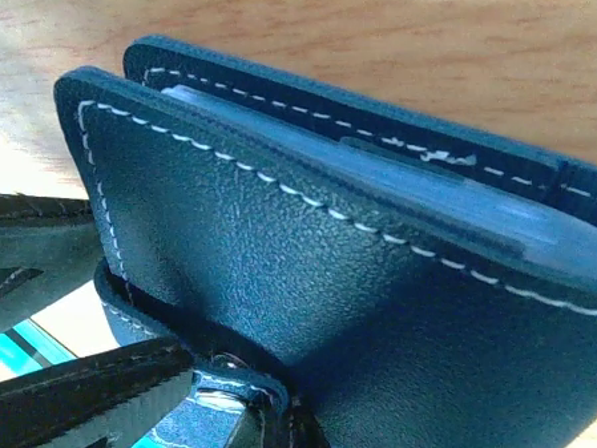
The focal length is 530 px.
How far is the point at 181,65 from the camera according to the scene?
0.07 m

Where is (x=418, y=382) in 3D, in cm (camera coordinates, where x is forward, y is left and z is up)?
(6.9, -1.6, -2.1)

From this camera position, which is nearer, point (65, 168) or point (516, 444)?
point (516, 444)

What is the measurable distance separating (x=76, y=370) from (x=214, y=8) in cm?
5.0

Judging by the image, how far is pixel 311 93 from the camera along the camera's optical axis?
6.4 centimetres

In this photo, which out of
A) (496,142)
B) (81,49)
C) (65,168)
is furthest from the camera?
(65,168)

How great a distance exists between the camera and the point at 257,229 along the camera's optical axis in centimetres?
6.6

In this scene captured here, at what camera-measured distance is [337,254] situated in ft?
0.20

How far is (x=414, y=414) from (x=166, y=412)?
0.04 meters

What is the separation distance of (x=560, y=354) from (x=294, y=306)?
1.29 inches

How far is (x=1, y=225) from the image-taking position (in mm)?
82

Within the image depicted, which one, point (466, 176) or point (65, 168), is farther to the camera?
point (65, 168)

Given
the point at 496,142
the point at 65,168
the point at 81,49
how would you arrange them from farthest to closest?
the point at 65,168
the point at 81,49
the point at 496,142

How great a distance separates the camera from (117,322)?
9.8 cm

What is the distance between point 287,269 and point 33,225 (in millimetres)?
47

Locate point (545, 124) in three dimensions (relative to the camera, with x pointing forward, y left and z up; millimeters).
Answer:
(58, -27, 11)

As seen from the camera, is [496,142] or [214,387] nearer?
[496,142]

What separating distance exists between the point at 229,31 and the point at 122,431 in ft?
0.19

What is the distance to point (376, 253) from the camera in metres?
0.06

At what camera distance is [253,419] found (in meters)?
0.08

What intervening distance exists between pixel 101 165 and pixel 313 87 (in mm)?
32

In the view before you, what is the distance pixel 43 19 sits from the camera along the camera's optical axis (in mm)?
80

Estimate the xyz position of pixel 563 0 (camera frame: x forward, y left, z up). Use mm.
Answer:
(50, -25, 21)
